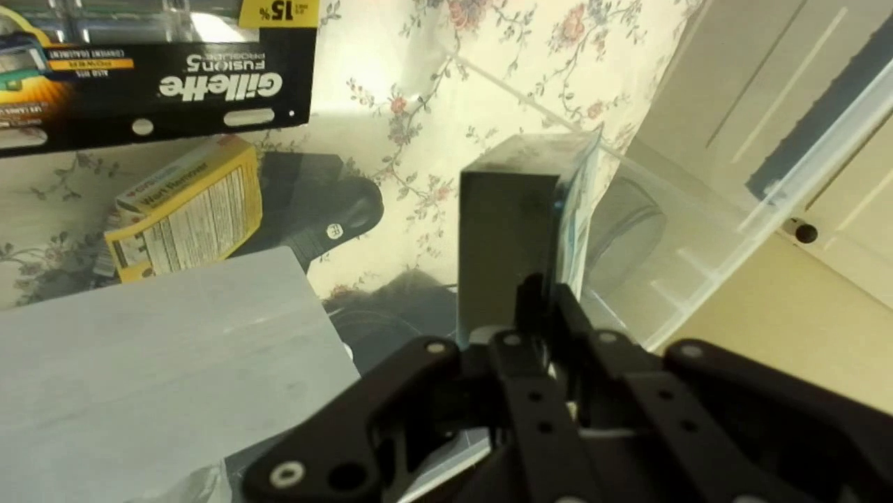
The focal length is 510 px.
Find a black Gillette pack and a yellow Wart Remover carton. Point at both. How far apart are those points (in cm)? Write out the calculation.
Black Gillette pack: at (231, 91), depth ≈ 30.3 cm
Yellow Wart Remover carton: at (189, 209), depth ≈ 30.4 cm
Difference across the image ≈ 7.4 cm
Depth difference = 30.4 − 30.3 = 0.1 cm
Total distance = √(difference across the image² + depth difference²) = √(7.4² + 0.1²) = 7.4 cm
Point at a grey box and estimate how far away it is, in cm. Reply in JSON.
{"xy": [503, 231], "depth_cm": 14.1}
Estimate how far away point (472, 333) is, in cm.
14.8
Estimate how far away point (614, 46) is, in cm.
49.7
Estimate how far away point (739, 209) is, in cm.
27.6
